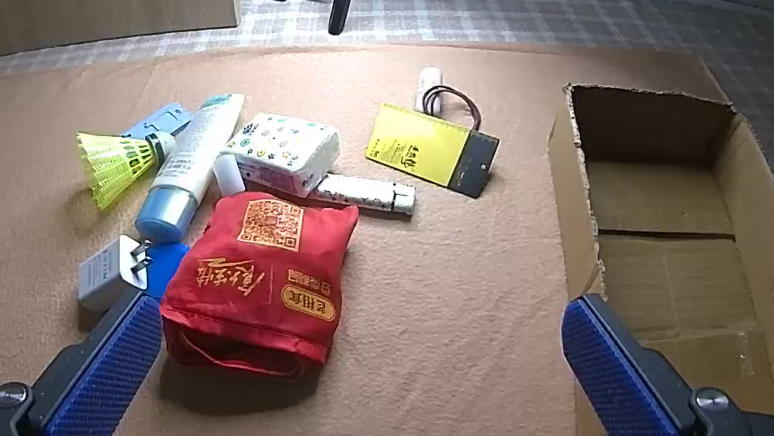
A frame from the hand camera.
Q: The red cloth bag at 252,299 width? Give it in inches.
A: 4 in
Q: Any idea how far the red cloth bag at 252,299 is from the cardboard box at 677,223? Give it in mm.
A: 307 mm
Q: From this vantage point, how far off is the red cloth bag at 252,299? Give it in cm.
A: 25 cm
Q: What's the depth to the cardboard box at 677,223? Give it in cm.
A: 30 cm
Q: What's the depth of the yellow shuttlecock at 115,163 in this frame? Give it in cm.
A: 33 cm
